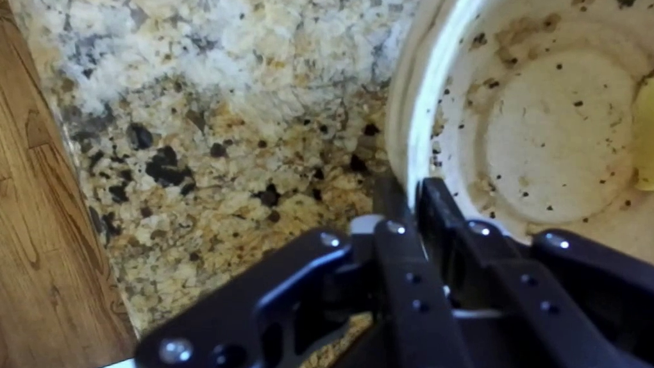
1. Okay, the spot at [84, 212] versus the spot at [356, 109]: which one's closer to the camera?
The spot at [356, 109].
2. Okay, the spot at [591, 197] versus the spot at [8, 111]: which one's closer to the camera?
The spot at [591, 197].
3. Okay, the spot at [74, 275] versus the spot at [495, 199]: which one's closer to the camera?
The spot at [495, 199].
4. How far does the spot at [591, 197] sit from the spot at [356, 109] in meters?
0.122 meters.
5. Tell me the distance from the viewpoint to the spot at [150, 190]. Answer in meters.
0.226 meters.
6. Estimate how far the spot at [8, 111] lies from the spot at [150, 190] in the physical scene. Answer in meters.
1.097 meters.
